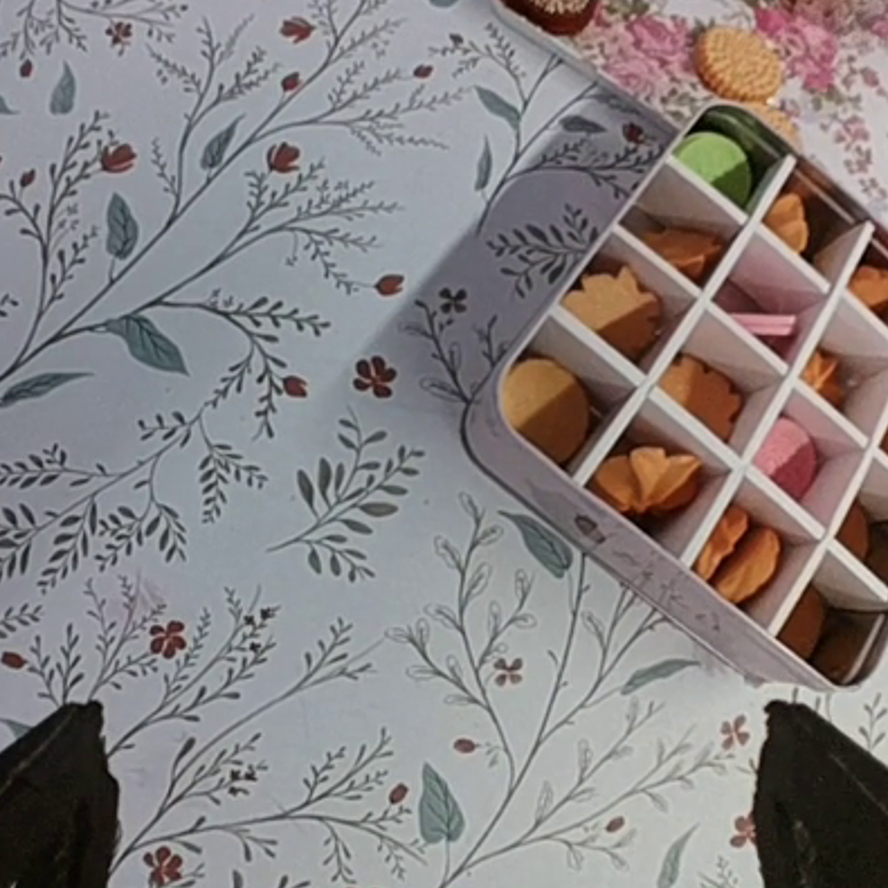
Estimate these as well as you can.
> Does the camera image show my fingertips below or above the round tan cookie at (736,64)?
below
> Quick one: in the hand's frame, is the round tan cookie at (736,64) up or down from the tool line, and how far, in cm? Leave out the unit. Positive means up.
7.8
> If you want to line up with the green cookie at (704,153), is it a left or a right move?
right
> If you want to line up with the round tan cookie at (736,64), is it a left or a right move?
right
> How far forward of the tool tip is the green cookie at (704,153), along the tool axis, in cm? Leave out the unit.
26.1
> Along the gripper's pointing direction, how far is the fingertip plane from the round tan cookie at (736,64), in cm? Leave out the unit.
32.4
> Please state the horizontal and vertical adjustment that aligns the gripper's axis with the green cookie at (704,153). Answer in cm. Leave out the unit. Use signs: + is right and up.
(11.8, 3.8)
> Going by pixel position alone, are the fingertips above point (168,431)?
no
